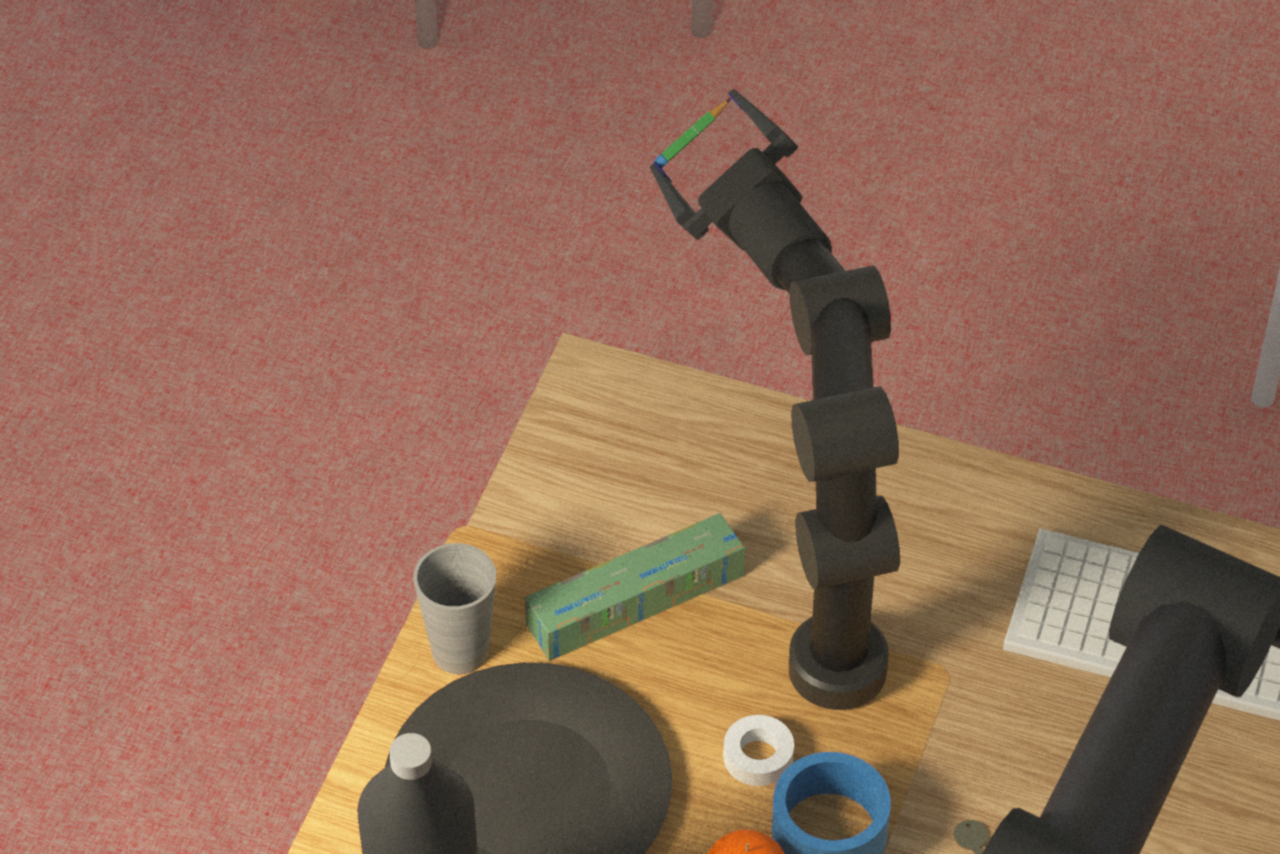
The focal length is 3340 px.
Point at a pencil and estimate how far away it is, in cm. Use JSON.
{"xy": [690, 134], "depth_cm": 298.5}
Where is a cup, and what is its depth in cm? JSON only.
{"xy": [456, 605], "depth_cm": 286.6}
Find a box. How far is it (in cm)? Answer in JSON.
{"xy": [634, 586], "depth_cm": 286.9}
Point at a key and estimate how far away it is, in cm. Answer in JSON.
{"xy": [971, 835], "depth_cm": 275.6}
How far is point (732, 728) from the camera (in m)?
2.804
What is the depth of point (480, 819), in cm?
276.5
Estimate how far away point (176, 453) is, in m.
4.169
